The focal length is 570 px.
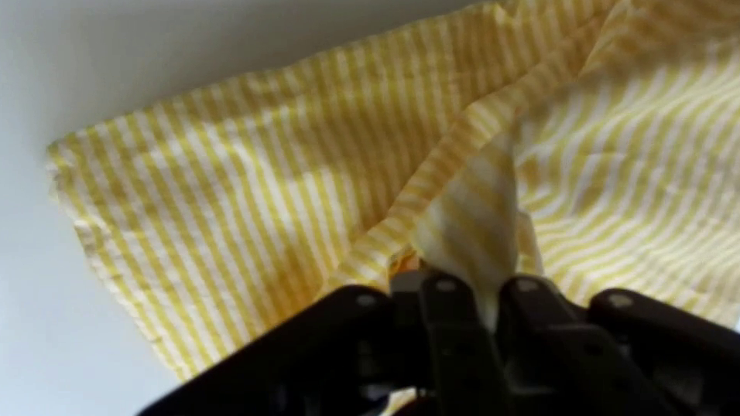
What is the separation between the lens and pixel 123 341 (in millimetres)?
320

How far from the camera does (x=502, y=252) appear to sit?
6.07 inches

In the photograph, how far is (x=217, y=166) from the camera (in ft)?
0.814

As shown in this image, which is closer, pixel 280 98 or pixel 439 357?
pixel 439 357

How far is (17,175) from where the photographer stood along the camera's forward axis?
290 millimetres

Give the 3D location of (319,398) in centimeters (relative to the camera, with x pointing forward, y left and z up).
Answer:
(11.0, 1.0, -3.7)

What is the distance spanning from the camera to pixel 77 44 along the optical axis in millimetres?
273

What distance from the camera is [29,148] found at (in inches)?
11.29

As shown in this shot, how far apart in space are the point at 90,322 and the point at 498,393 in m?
0.291

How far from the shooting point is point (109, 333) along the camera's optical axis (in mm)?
318

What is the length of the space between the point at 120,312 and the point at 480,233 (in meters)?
0.238

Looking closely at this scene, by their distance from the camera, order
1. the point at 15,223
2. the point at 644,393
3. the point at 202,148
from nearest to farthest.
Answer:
the point at 644,393
the point at 202,148
the point at 15,223

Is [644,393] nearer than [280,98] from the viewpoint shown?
Yes

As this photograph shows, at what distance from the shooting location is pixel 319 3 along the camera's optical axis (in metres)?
0.262

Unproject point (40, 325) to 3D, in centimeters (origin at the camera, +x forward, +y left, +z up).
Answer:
(31.6, 18.7, -6.7)

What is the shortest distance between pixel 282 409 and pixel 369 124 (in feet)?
0.571

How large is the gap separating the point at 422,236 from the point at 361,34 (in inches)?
5.31
